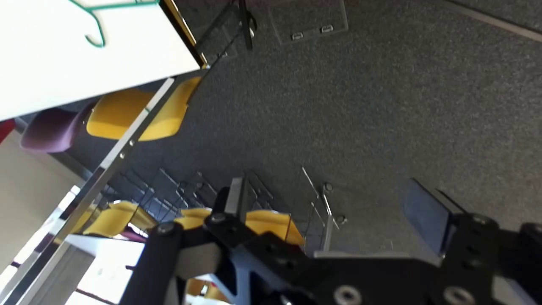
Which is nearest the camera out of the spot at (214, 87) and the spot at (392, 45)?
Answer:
The spot at (392, 45), it seems.
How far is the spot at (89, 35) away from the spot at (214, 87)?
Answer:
1.06 m
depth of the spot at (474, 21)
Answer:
Depth: 1.17 m.
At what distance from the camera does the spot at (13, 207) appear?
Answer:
Somewhere near 3.20 m.
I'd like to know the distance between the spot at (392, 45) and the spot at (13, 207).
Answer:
roughly 4.00 m
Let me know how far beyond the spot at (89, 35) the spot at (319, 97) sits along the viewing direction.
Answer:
About 0.87 m.
